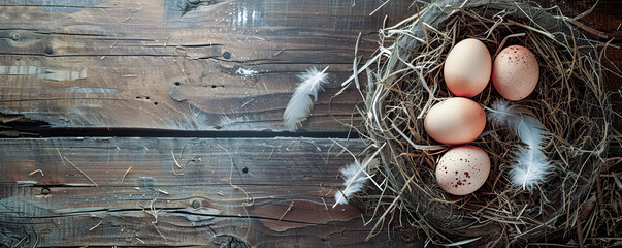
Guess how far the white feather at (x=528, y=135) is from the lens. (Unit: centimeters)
54.7 cm
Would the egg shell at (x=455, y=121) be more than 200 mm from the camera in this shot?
yes
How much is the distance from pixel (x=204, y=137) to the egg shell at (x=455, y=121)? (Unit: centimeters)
24.8 cm
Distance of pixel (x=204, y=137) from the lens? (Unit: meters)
0.589 m
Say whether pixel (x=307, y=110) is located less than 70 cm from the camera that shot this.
yes
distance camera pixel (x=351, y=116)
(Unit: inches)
23.1 in
